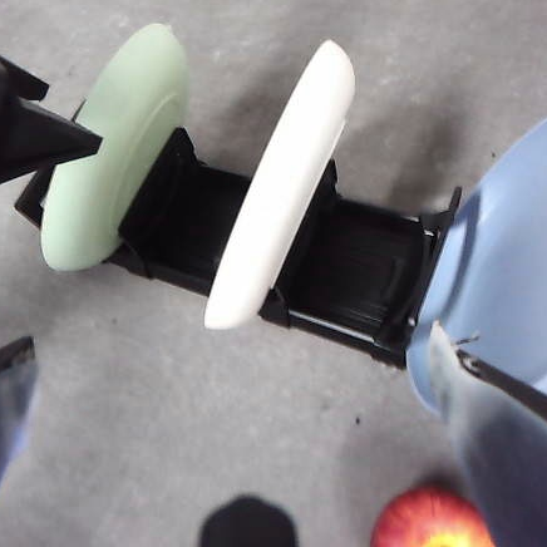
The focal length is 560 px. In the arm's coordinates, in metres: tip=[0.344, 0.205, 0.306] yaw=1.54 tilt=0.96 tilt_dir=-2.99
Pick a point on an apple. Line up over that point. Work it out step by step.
Apple: pixel (428, 516)
Going straight down, the gripper lands at: (341, 514)
Error right in the image ≈ 0.050 m
Error up in the image ≈ -0.008 m
Image right, in the arm's axes = (cos(yaw), sin(yaw)) = (cos(1.54), sin(1.54)) = (0.031, 1.000)
Image up, in the arm's axes = (-sin(yaw), cos(yaw)) = (-1.000, 0.031)
Move = error right · image right + error up · image up = 0.050 · (0.031, 1.000) + (-0.008) · (-1.000, 0.031) = (0.010, 0.050) m
Target = tip + move = (0.344, 0.205) + (0.010, 0.050) = (0.354, 0.255) m
Length of the move = √(0.010² + 0.050²) = 0.051 m
Already lined up (within 0.02 m)? 0.051 ≥ 0.02, so no
